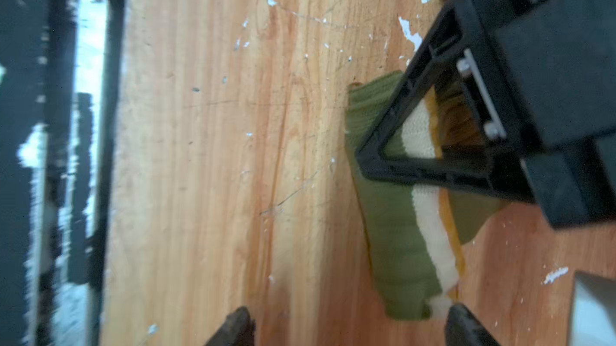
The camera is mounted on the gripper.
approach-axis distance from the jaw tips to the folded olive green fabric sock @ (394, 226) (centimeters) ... 4.6
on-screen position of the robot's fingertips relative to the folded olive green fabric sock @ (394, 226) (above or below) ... below
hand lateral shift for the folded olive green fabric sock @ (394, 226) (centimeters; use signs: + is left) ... -2.2
